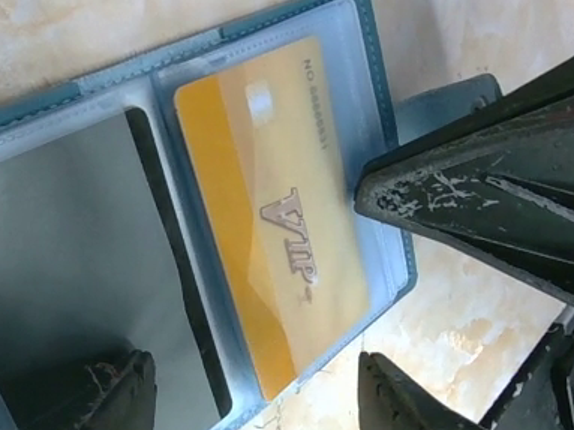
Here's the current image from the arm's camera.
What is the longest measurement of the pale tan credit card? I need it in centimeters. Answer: Roughly 8.5 cm
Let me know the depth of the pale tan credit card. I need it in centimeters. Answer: Roughly 16.1 cm
